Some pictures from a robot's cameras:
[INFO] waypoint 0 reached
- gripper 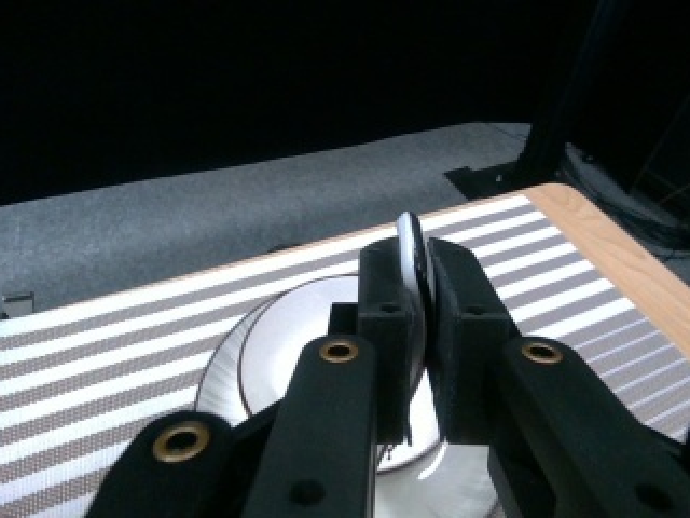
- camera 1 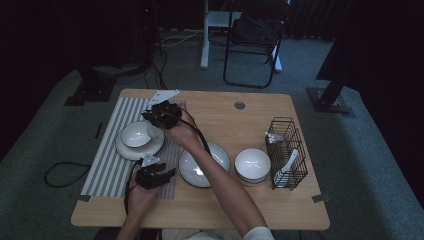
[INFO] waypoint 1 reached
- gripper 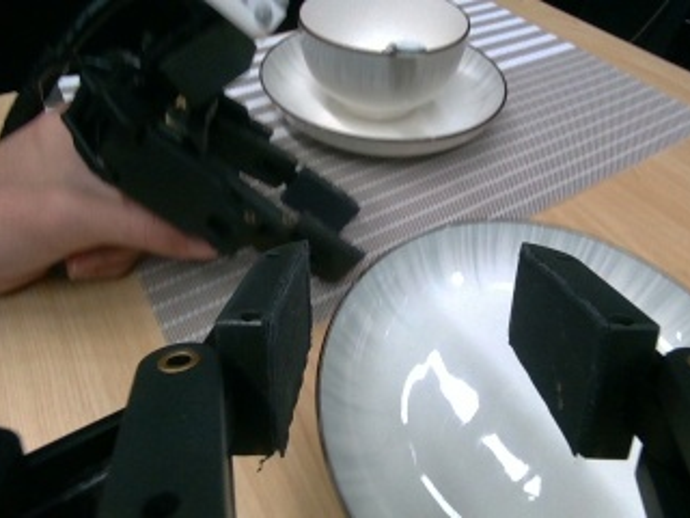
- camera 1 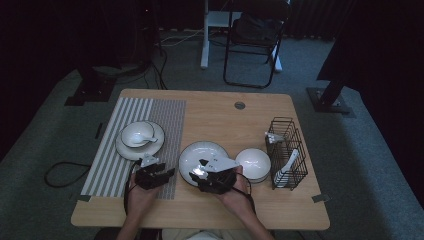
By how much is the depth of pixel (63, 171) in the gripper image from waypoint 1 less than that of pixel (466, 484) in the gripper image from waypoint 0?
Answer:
2.3 inches
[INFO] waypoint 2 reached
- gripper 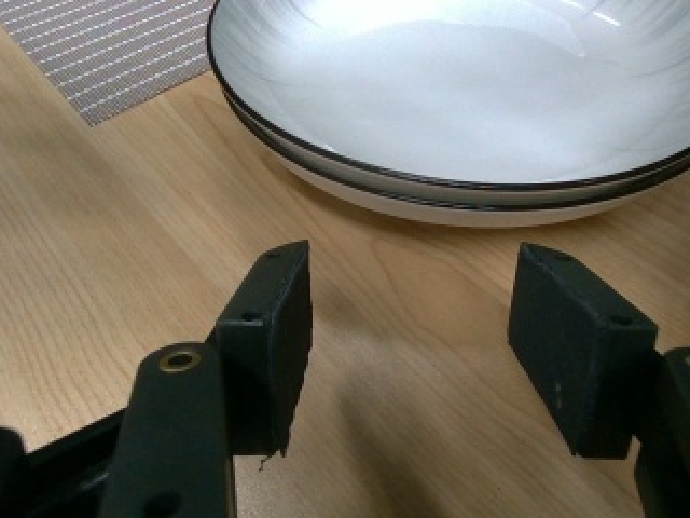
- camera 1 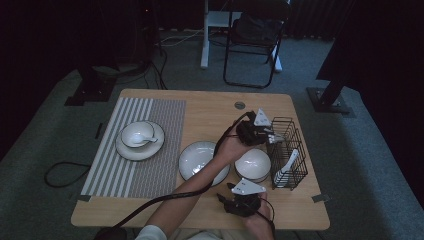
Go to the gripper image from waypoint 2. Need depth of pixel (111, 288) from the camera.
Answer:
~5.8 inches
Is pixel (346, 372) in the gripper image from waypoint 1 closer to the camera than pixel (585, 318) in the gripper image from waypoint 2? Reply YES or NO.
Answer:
NO
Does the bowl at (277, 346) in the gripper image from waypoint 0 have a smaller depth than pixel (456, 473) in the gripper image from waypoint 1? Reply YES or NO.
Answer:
NO
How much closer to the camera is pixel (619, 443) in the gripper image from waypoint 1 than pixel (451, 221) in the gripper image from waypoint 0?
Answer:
14.0 inches
